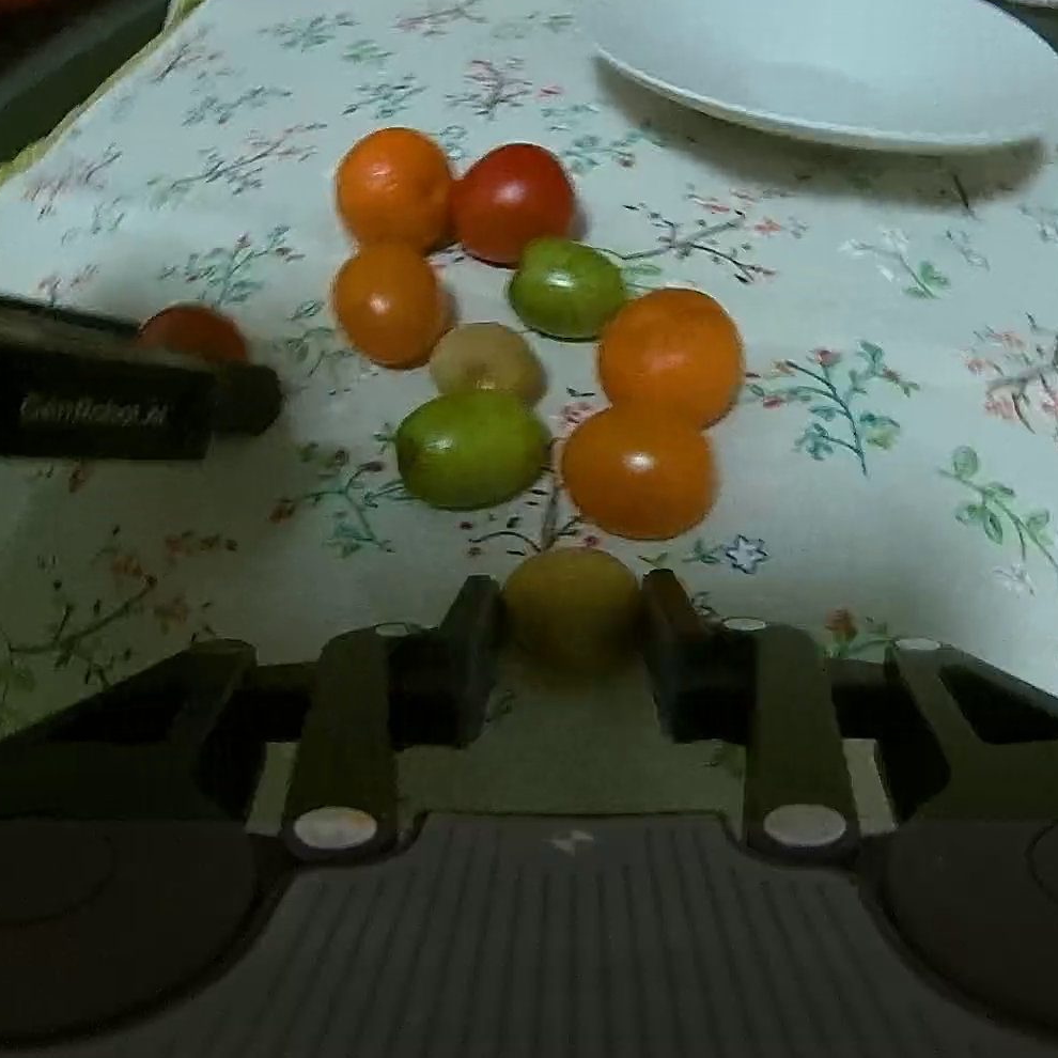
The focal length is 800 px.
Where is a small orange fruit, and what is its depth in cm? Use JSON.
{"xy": [672, 346], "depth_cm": 18.9}
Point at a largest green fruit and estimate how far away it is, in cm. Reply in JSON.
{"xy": [465, 448], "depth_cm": 17.9}
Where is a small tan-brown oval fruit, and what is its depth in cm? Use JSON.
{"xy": [572, 602], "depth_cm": 13.2}
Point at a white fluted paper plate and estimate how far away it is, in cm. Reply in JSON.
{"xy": [844, 52], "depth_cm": 34.2}
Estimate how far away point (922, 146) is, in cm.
22.9
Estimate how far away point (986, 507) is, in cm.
18.2
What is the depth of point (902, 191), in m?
0.278
